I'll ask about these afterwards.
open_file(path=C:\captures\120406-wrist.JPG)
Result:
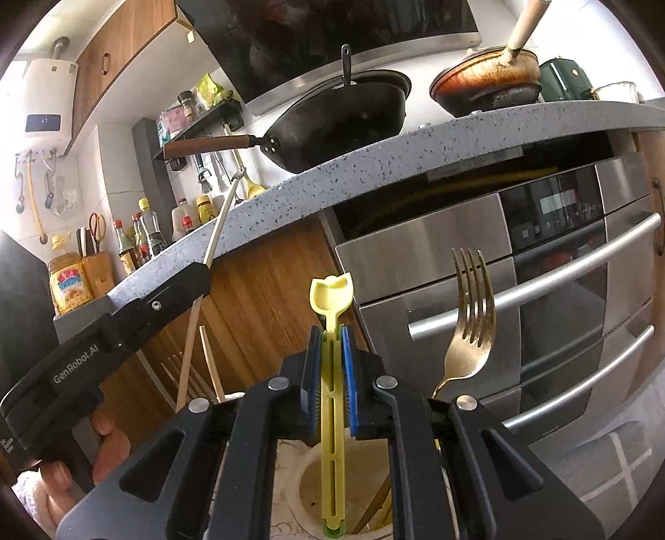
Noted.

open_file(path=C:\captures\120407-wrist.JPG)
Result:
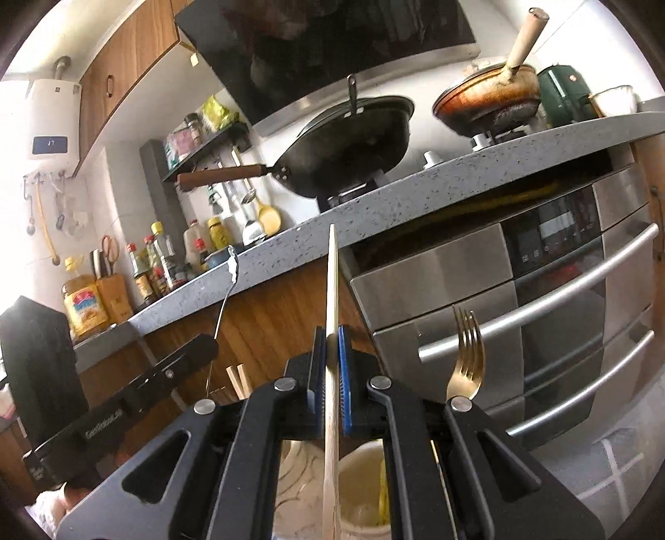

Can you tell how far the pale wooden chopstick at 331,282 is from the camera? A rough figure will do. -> I'd say 6 inches.
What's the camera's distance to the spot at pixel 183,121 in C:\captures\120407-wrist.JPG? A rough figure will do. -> Close to 33 inches.
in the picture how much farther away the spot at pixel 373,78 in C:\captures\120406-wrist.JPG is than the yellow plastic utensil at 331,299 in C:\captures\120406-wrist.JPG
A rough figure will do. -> Around 8 inches, I think.
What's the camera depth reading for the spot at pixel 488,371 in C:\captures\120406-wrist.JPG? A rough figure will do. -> It's about 11 inches away.
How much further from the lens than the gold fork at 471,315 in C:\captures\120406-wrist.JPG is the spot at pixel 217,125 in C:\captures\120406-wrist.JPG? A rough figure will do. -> The spot at pixel 217,125 in C:\captures\120406-wrist.JPG is farther by 26 inches.
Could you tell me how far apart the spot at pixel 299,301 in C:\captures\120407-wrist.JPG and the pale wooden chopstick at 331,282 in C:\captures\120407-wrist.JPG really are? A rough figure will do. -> About 7 inches apart.
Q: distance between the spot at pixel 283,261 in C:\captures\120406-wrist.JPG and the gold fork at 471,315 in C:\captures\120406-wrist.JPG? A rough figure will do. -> roughly 9 inches
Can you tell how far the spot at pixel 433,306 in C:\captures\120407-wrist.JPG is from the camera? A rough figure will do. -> Depth: 12 inches.
